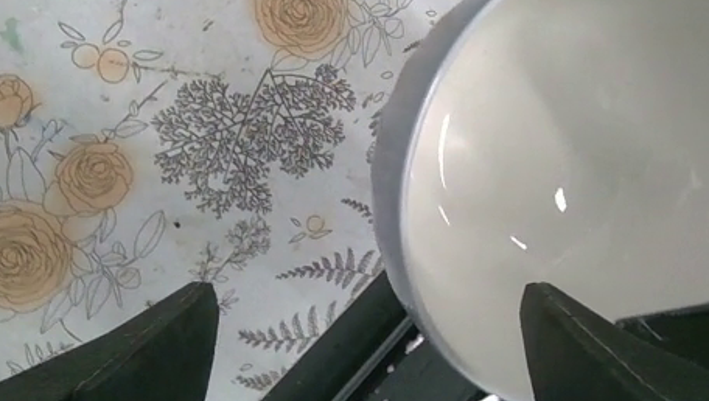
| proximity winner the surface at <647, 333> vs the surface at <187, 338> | The surface at <187, 338>. |
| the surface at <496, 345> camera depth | 0.175 m. |
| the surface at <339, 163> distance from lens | 0.290 m. |
